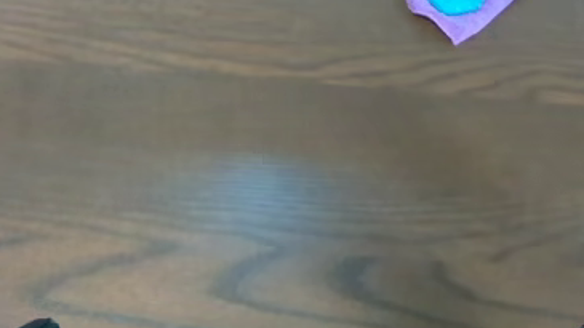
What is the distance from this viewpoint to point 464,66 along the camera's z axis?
0.543 meters

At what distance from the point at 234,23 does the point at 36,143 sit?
0.746 feet

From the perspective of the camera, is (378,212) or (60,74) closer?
(378,212)

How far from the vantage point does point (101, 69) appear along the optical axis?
506mm

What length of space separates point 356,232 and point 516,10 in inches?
14.00

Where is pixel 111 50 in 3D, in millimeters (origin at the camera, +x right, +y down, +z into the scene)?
(-177, -112, 519)

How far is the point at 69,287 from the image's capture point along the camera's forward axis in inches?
15.51

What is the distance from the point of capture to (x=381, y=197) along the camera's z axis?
454mm

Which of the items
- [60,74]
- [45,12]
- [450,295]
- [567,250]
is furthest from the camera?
[45,12]

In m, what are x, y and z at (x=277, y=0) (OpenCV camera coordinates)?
(-0.015, -0.179, 0.575)

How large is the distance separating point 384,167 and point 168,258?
0.203 meters

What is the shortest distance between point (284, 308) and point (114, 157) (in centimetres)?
19.7

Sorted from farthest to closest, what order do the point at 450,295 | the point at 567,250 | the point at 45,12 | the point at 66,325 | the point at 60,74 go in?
the point at 45,12 > the point at 60,74 > the point at 567,250 > the point at 450,295 > the point at 66,325

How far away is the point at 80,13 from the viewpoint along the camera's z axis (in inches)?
21.35

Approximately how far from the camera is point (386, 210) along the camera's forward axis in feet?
1.466

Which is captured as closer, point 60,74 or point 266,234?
point 266,234

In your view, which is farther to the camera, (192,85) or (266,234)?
(192,85)

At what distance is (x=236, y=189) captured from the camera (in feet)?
1.469

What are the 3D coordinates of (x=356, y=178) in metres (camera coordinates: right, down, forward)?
(0.058, 0.013, 0.462)

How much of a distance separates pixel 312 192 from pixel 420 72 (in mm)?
185

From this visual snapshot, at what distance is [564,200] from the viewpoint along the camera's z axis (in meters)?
0.465

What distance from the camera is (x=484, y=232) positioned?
1.451 feet

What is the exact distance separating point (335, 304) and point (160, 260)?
0.462ft
